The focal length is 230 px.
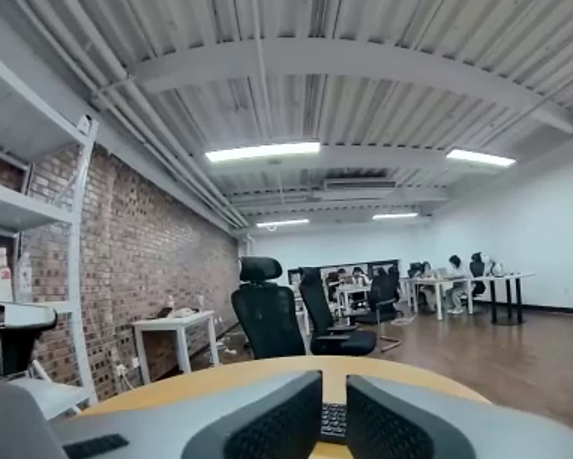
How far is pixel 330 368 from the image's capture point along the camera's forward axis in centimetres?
61.4

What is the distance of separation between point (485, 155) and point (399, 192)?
230.1cm

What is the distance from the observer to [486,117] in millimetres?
2153

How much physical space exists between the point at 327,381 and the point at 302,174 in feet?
12.343

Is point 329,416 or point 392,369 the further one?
point 392,369

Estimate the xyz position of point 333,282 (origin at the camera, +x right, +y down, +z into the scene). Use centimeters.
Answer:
(99.9, 114.5, 472.4)

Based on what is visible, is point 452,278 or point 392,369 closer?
point 392,369

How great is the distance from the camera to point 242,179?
4103 mm

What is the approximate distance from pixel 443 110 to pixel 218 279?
182.38 inches

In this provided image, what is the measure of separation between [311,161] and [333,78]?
121.9 centimetres

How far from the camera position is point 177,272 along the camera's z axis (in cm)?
304.9

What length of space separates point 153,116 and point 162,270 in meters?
1.706

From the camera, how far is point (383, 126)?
268.3cm

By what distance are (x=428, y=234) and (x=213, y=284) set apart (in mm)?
4762

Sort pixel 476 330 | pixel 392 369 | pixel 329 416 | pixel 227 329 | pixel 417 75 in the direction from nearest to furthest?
pixel 329 416 < pixel 392 369 < pixel 417 75 < pixel 476 330 < pixel 227 329

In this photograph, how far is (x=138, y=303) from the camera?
214.0 cm

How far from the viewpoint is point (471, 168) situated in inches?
117.63

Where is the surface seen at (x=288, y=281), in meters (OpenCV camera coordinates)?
(0.030, 1.183, 5.170)

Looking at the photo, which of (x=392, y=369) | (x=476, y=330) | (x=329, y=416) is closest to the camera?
(x=329, y=416)

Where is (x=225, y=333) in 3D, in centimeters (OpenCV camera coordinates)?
(-125.6, 199.3, 421.9)

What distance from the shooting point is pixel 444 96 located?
6.633 feet

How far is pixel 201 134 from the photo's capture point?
278.8 cm

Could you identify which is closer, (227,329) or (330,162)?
(330,162)
